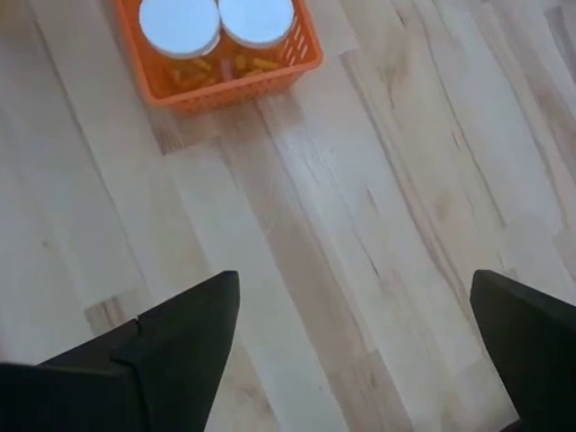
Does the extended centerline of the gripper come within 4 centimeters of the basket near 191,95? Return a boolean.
false
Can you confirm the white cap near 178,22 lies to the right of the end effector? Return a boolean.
false
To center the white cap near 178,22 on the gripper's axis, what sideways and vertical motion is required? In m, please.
Move the gripper 0.093 meters to the left and 0.084 meters up.
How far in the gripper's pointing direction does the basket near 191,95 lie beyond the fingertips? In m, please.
0.148 meters in the pointing direction.
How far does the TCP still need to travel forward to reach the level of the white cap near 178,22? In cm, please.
Looks like 15.4 centimeters.
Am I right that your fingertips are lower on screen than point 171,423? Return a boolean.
False.
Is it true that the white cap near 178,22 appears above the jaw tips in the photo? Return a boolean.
True.
